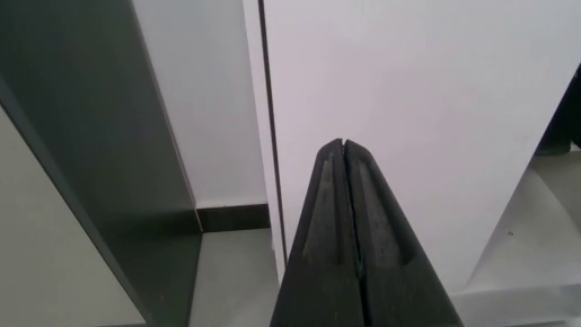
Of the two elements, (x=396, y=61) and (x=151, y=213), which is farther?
(x=151, y=213)

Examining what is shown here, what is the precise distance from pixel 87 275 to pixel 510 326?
0.670 meters

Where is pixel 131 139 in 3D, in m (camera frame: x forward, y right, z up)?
(0.496, -0.207, 0.031)

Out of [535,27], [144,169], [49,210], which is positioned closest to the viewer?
[535,27]

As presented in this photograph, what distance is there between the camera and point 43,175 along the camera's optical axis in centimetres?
34.2

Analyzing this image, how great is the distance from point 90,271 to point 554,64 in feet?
1.712

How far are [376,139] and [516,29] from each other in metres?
0.145

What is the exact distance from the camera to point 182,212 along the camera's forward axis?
695mm

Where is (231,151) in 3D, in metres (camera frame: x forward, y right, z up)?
(0.704, -0.109, 0.022)

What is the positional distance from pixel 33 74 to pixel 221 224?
21.30 inches

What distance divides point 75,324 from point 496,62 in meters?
0.597

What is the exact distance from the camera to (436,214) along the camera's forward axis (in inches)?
16.77

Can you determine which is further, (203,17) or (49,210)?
(203,17)

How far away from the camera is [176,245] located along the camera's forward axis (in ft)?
2.113

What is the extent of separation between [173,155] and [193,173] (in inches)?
3.00

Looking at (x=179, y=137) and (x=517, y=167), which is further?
(x=179, y=137)

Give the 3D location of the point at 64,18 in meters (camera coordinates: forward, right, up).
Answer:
(0.363, -0.213, 0.137)

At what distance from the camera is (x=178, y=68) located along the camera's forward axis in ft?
1.942

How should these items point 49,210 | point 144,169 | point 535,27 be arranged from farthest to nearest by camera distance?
point 144,169 → point 49,210 → point 535,27

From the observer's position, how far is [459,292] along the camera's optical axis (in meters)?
0.544

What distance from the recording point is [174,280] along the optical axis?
616mm

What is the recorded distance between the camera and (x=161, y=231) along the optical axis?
22.97 inches

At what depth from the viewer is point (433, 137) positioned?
350mm
